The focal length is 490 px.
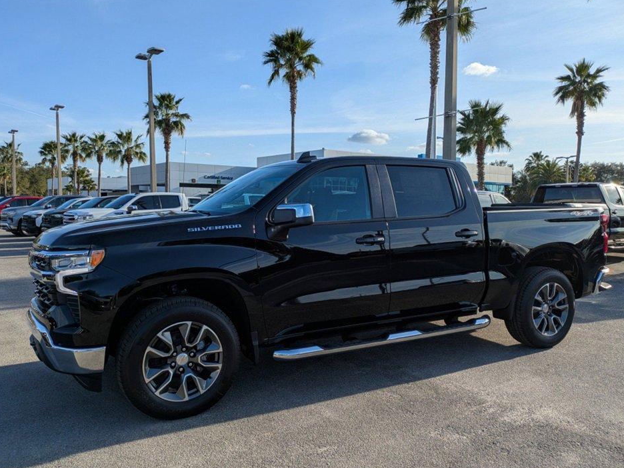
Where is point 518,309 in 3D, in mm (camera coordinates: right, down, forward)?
(2140, 777, 5081)

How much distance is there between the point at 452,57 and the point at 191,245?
32.1 ft

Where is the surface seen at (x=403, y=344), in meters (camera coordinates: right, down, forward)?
(1.02, 1.23, 5.46)

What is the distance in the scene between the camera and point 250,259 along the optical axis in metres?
3.79

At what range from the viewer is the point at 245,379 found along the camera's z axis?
4.43 metres

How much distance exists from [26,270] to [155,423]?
9.29 meters

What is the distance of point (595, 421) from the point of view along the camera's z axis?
358cm

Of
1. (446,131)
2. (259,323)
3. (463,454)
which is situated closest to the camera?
(463,454)

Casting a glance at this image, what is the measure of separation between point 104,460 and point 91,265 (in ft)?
4.16

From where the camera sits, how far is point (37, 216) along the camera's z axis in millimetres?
19231

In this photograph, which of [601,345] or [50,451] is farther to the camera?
[601,345]

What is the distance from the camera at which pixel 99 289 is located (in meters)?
3.36

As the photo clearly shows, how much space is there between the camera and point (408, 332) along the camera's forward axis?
14.5ft

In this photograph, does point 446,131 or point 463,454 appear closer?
point 463,454

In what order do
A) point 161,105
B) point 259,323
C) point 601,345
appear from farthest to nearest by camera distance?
1. point 161,105
2. point 601,345
3. point 259,323

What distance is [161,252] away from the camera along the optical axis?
11.6 ft

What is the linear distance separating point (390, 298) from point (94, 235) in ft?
8.13

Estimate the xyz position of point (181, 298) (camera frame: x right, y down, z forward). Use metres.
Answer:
(-0.98, 0.48, 3.62)

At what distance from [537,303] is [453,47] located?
8.05 metres

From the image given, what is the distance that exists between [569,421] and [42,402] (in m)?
4.06

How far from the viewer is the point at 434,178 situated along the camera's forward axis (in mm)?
4872

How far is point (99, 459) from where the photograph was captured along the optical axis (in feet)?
10.1

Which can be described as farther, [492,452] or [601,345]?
[601,345]
